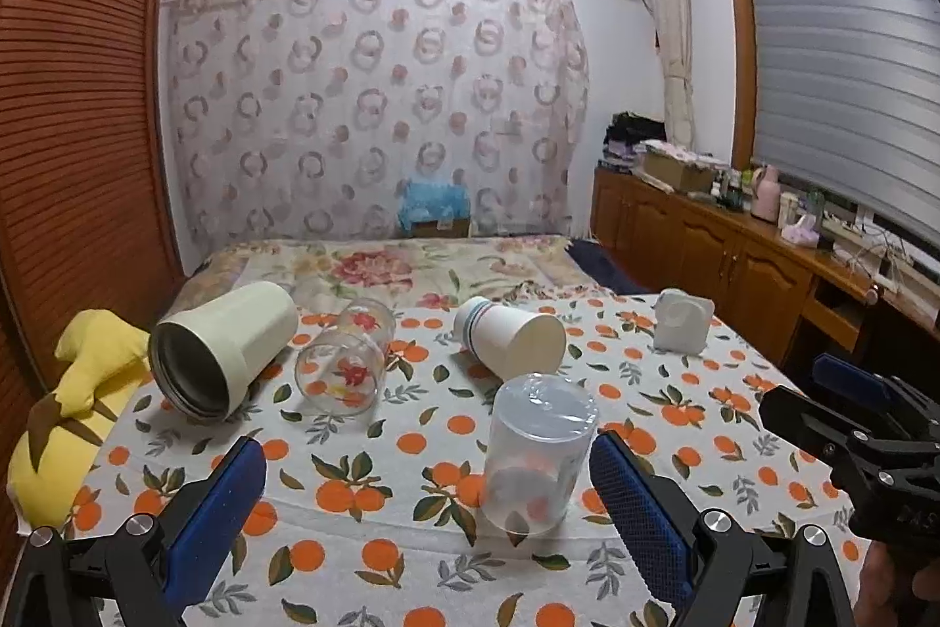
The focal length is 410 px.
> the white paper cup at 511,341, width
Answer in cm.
roughly 5.5 centimetres
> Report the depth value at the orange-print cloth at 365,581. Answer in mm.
roughly 185 millimetres
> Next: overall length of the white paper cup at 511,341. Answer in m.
roughly 0.101 metres
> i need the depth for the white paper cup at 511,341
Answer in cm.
roughly 29.8 centimetres
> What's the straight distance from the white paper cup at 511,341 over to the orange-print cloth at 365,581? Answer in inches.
roughly 7.7 inches
